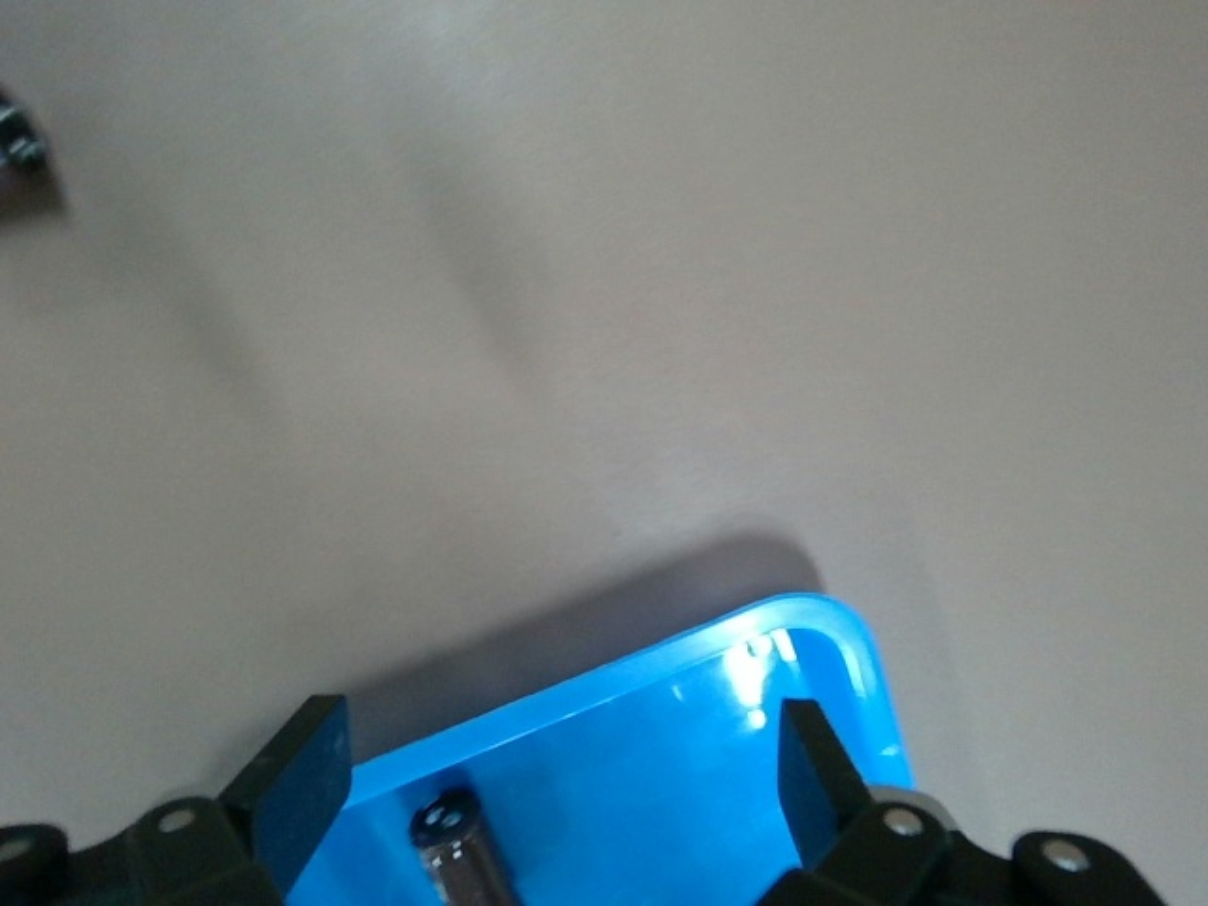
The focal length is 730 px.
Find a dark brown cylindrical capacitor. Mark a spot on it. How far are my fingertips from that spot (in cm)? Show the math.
Where the fingertips would meet: at (564, 737), depth ~ 16.4 cm
Dark brown cylindrical capacitor: at (450, 835), depth ~ 27.9 cm
Forward = object depth - fingertip depth = 27.9 - 16.4 = 11.5 cm
Right of the fingertips ~ -5.1 cm
Down from the fingertips ~ 8.1 cm
Distance = sqrt(forward**2 + right**2 + down**2) = sqrt(11.5**2 + (-5.1)**2 + 8.1**2) = 15.0 cm
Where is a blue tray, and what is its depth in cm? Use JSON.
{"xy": [623, 782], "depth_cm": 31.4}
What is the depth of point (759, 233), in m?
0.262
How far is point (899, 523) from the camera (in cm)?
30.3
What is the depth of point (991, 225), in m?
0.275
